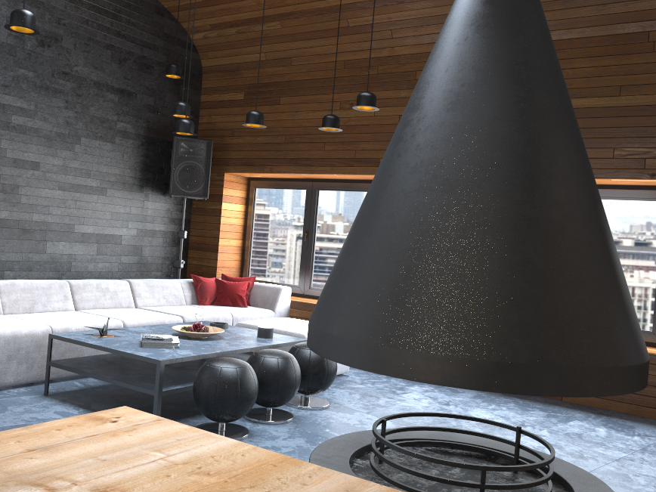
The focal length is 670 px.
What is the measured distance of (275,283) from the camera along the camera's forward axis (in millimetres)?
8251

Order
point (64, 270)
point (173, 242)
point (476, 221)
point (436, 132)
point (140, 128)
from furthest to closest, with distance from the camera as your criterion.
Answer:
point (173, 242) → point (140, 128) → point (64, 270) → point (436, 132) → point (476, 221)

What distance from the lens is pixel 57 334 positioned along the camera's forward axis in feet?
15.3

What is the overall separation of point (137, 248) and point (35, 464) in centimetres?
655

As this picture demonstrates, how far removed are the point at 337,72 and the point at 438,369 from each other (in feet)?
19.2

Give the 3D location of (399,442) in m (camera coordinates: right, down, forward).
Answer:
(0.29, 0.80, 2.76)

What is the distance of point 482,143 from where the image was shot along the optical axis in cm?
214

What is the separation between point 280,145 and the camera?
7699 mm

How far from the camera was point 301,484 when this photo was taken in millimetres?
1412

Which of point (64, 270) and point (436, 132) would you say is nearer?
point (436, 132)

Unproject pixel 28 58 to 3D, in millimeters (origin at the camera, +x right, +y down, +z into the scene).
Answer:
(-2899, -1813, 6406)

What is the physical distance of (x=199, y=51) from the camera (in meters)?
8.29

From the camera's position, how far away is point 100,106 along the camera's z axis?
282 inches

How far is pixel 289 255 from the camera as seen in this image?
8.17 meters

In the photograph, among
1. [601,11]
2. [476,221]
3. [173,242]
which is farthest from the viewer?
[173,242]

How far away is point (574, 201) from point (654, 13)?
436cm

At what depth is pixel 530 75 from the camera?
2227mm

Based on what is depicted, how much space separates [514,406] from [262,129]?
4.21 meters

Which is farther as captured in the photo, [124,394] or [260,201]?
[260,201]

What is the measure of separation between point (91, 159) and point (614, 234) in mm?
5290

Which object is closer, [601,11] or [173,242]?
[601,11]

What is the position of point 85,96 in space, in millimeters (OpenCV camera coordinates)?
(-2550, -1575, 6986)

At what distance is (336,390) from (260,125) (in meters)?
2.31
